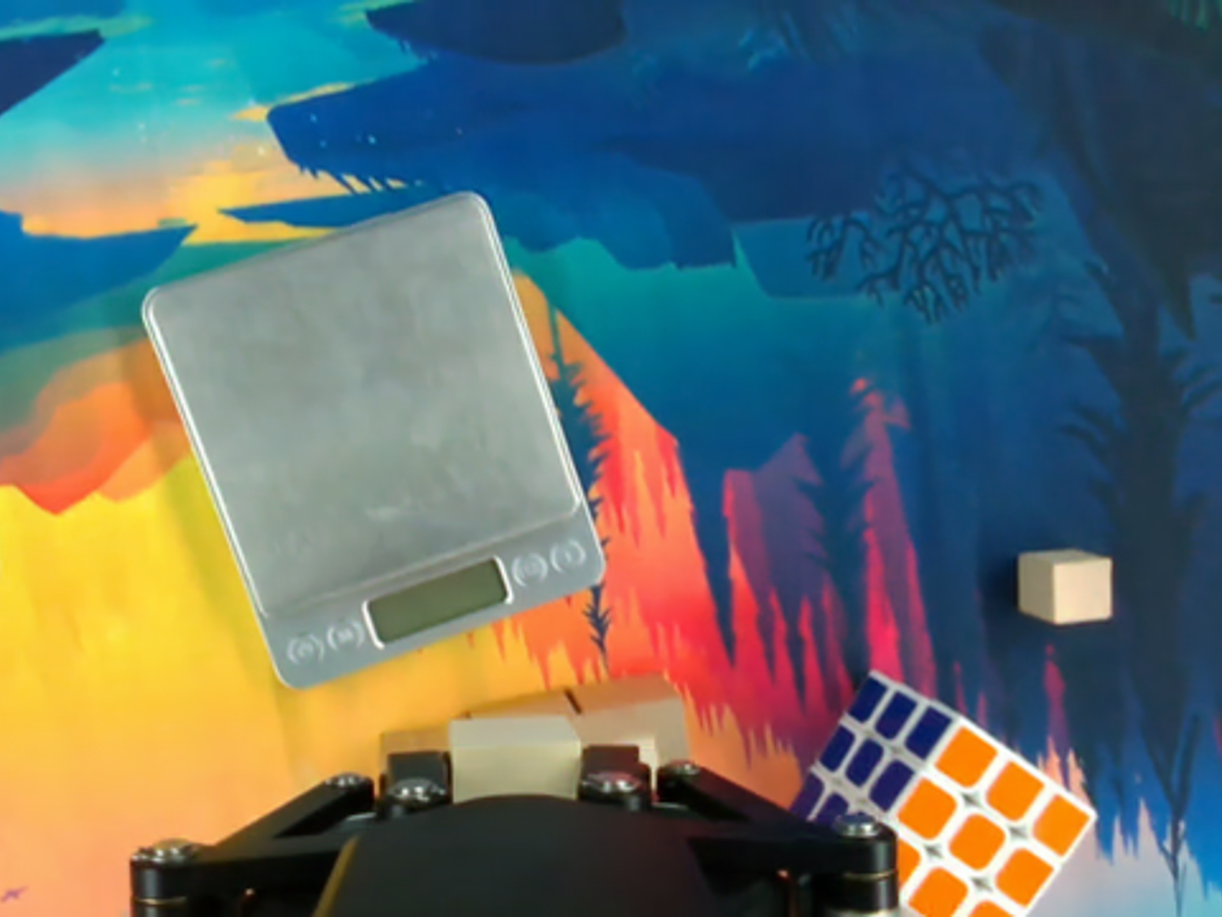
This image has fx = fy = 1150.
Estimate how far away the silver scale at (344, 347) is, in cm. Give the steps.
Real size ≈ 12.5 cm
Opposite edges: (310, 244), (441, 637)
Size in pixels = sqrt((441 - 310)^2 + (637 - 244)^2) = 414 px
Distance from the camera = focal length * real size / size in pixels = 1150 * 12.5 / 414 = 34.7 cm
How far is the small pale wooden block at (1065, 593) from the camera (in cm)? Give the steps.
Real size ≈ 2.3 cm
Opposite edges: (1065, 551), (1065, 622)
Size in pixels = 622 - 551 = 71 px
Distance from the camera = focal length * real size / size in pixels = 1150 * 2.3 / 71 = 37.3 cm
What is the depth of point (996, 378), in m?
0.380
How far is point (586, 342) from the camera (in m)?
0.362
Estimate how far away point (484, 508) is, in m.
0.350
